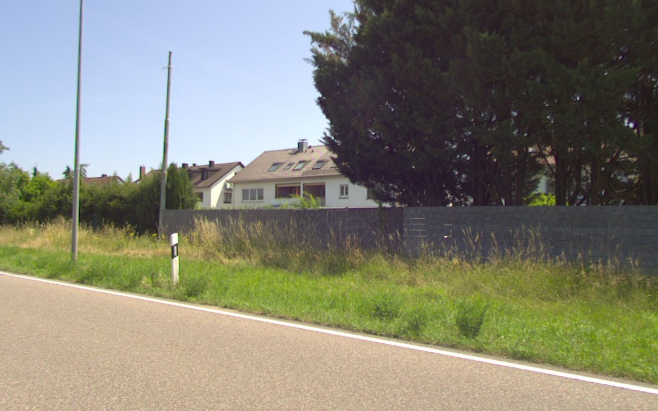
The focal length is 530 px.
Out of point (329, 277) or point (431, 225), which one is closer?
point (329, 277)

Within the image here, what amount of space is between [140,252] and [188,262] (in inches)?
140

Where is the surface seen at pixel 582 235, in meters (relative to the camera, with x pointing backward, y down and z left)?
(-15.47, 0.83, -7.26)

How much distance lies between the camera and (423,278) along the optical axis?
421 inches

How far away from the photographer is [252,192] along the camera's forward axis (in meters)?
64.9

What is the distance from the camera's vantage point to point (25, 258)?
661 inches

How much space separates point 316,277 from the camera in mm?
12093

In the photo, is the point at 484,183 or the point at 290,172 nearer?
the point at 484,183

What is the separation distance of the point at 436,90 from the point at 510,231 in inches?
204

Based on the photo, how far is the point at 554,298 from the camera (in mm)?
8819

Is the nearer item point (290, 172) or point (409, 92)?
point (409, 92)

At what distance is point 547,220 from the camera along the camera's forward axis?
16010 mm

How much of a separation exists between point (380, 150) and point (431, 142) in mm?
1630

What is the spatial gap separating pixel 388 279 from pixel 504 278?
2.23 meters

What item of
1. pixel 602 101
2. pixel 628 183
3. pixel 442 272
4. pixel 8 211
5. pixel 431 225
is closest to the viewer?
pixel 442 272

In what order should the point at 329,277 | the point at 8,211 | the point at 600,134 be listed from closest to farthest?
the point at 329,277 < the point at 600,134 < the point at 8,211

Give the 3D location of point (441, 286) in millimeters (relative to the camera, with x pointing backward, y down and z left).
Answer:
(-9829, 1432, -2065)

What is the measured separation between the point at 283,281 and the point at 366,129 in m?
7.77

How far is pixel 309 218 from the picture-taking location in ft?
72.1

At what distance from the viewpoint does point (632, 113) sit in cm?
1325

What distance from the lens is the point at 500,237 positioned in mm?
16939

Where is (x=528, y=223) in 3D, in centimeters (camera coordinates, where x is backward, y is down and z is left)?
(-1638, 52, -606)

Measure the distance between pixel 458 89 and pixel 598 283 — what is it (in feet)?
21.4
